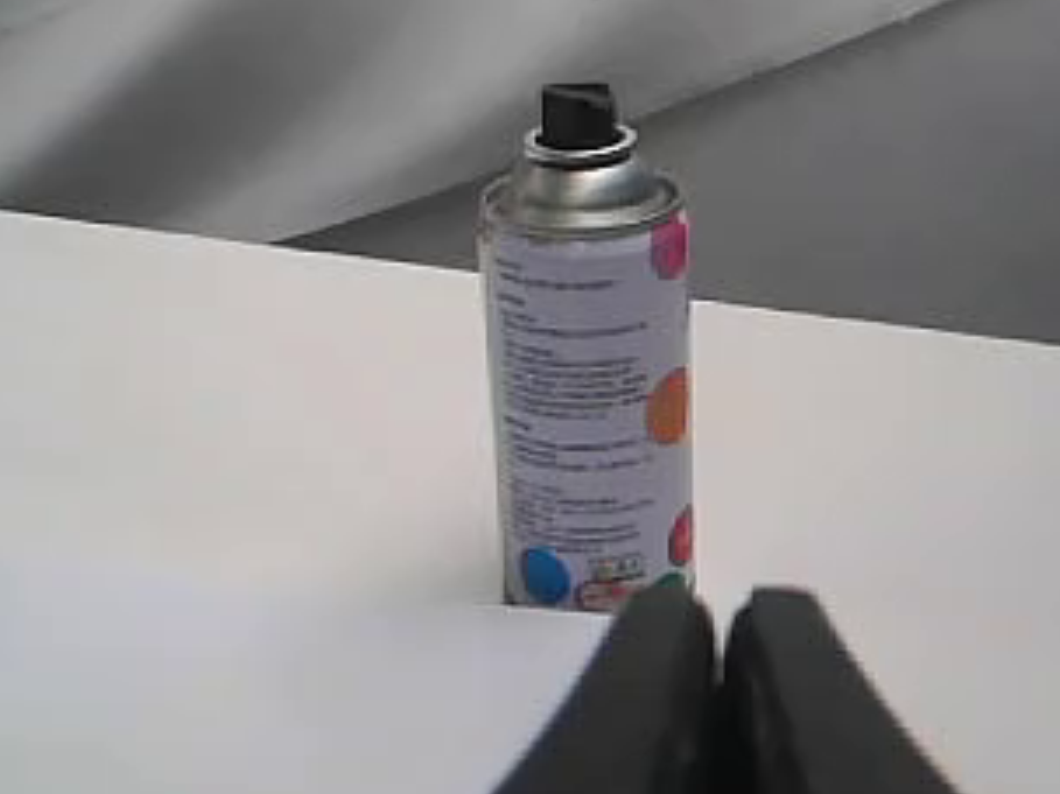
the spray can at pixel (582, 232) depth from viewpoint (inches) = 18.3
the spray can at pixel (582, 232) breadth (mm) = 55
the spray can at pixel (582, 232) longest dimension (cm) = 15.3
